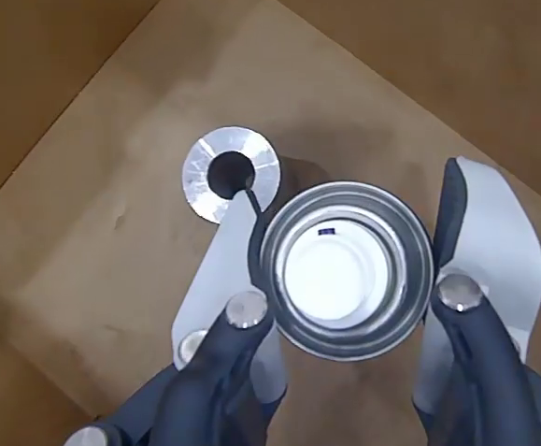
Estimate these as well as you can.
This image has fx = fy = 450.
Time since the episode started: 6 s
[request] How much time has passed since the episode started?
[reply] 6 seconds
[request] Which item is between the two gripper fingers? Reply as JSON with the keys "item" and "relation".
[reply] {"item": "round silver container", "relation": "between the gripper fingers"}
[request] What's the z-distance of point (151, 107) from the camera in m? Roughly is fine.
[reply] 0.24
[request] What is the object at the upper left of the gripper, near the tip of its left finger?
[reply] a shiny metal ring with a dark hole
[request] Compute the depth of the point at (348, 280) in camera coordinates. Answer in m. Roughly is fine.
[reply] 0.10
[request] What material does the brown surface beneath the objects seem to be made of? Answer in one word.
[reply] cardboard
